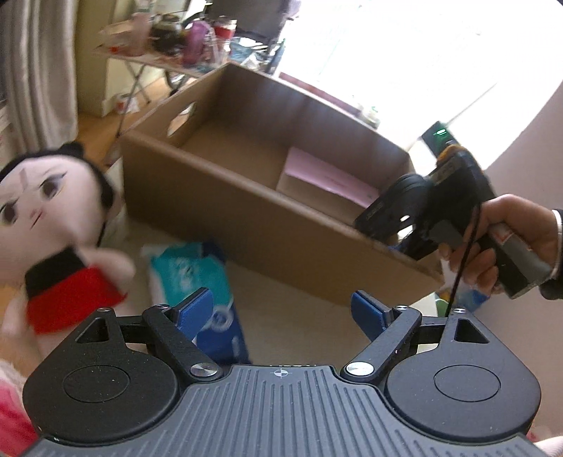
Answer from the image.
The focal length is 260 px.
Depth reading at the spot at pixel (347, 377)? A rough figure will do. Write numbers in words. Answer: sixty-one millimetres
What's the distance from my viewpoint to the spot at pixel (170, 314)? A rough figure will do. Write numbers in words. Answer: one hundred one millimetres
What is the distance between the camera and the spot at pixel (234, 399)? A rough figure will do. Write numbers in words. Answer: fifty-one millimetres
